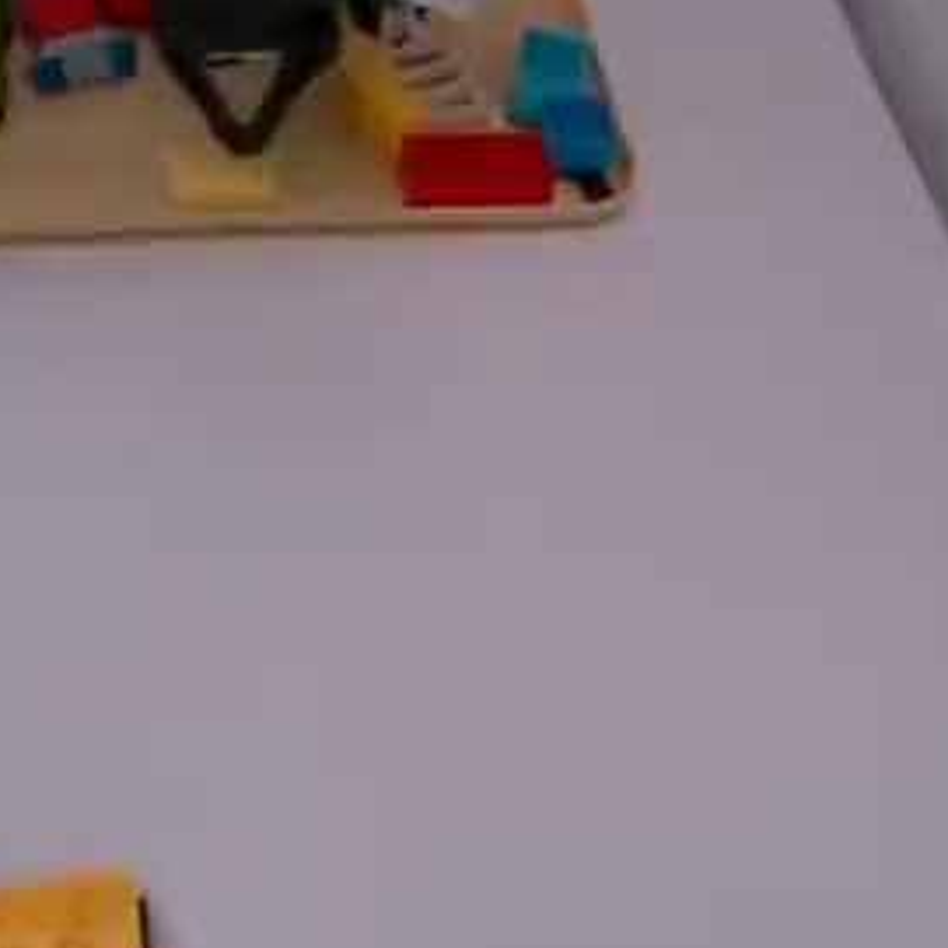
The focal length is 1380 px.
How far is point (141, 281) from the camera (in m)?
0.56
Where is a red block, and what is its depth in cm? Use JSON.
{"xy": [453, 166], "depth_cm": 60.5}
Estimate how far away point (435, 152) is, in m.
0.60
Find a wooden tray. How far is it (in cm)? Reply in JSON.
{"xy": [71, 166], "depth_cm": 59.2}
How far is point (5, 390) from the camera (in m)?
0.52
